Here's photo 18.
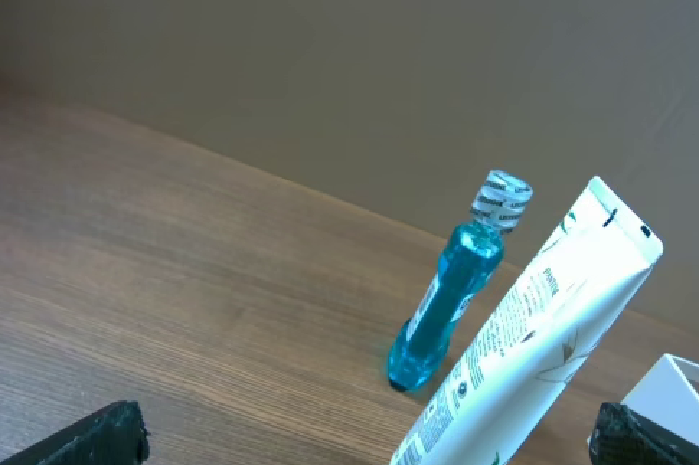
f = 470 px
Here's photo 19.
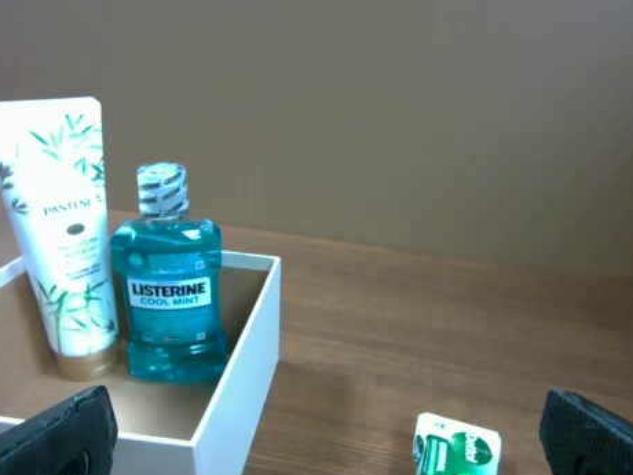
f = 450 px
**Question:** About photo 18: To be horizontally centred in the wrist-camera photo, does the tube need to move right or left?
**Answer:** left

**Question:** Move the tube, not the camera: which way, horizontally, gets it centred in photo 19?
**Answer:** right

